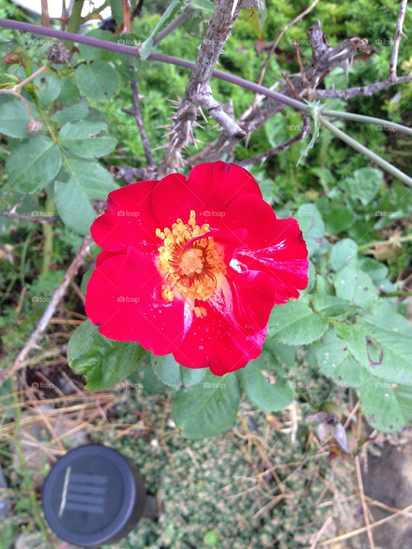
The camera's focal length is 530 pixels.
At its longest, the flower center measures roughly 4.2 centimetres.
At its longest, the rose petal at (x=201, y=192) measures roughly 3.8 centimetres.
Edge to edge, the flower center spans 2.6 centimetres.
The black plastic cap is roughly 5.5 centimetres across.
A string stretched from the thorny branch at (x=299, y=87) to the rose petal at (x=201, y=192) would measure 9.1 centimetres.
